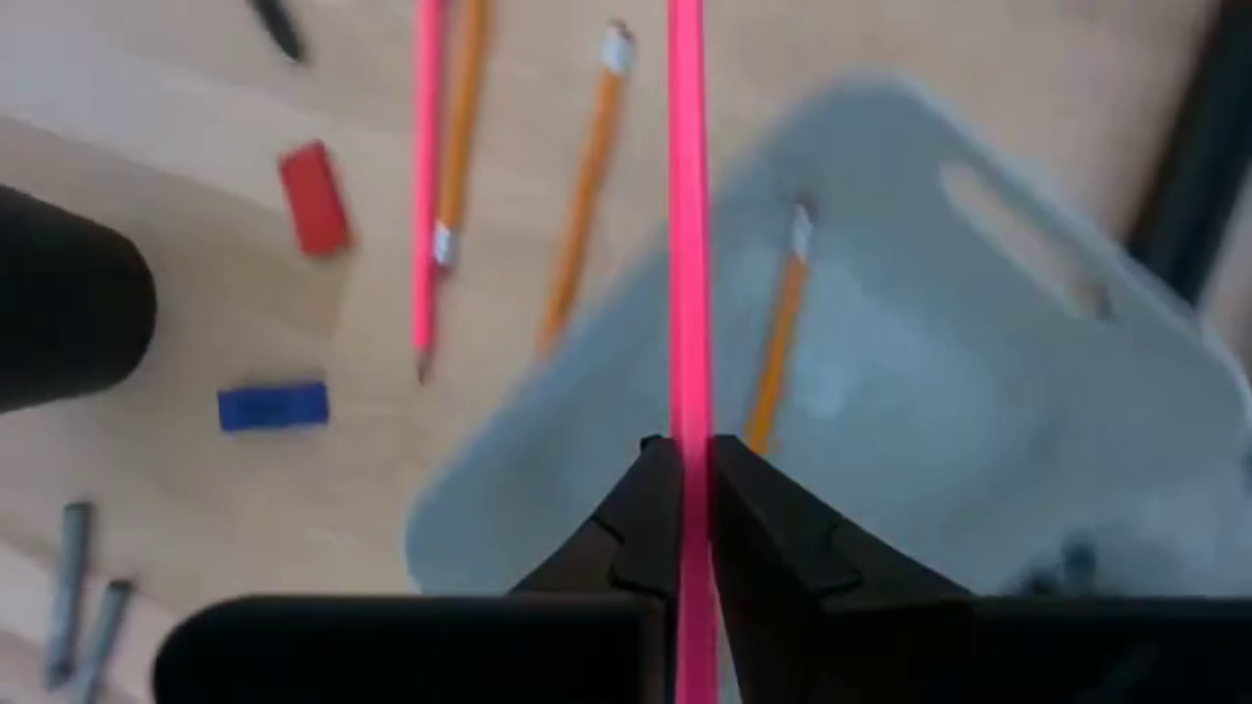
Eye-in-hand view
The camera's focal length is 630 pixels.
1. If the photo were flipped upside down, which of the blue eraser located at 272,407 or the red eraser located at 313,200 would end up nearer the top edge?
the blue eraser
2. To move the blue eraser located at 272,407 off the picture by the shortest route, should it be slid right or left?
left
